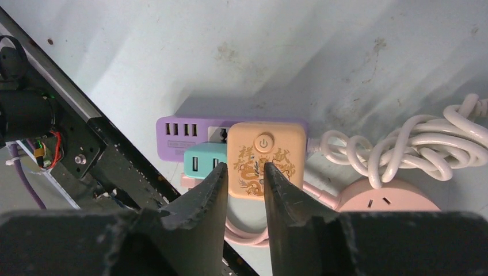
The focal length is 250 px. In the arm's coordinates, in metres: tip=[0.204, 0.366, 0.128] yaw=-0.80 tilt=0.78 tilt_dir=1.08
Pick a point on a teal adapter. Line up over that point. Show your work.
Teal adapter: pixel (205, 154)
Where the gripper would land: (256, 157)
Offset right in the picture ≈ -0.047 m
Offset up in the picture ≈ -0.004 m
Picture right, in the arm's axes = (cos(yaw), sin(yaw)) = (cos(-0.80), sin(-0.80)) = (0.697, -0.717)
Picture up, in the arm's axes = (-sin(yaw), cos(yaw)) = (0.717, 0.697)
Move = offset right * picture right + offset up * picture up = -0.047 * (0.697, -0.717) + (-0.004) * (0.717, 0.697) = (-0.036, 0.031) m
New position = tip + move = (0.204, 0.366) + (-0.036, 0.031) = (0.168, 0.397) m
Length of the move = sqrt((-0.036)^2 + 0.031^2) = 0.048 m
Lined up to begin with (within 0.02 m)? 0.048 >= 0.02, so no
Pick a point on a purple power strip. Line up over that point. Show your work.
Purple power strip: pixel (182, 131)
Where the gripper would land: (256, 157)
Offset right in the picture ≈ -0.096 m
Offset up in the picture ≈ 0.008 m
Picture right, in the arm's axes = (cos(yaw), sin(yaw)) = (cos(-0.80), sin(-0.80)) = (0.697, -0.717)
Picture up, in the arm's axes = (-sin(yaw), cos(yaw)) = (0.717, 0.697)
Move = offset right * picture right + offset up * picture up = -0.096 * (0.697, -0.717) + 0.008 * (0.717, 0.697) = (-0.061, 0.074) m
New position = tip + move = (0.204, 0.366) + (-0.061, 0.074) = (0.143, 0.440) m
Length of the move = sqrt((-0.061)^2 + 0.074^2) = 0.096 m
Lined up to begin with (within 0.02 m)? 0.096 >= 0.02, so no
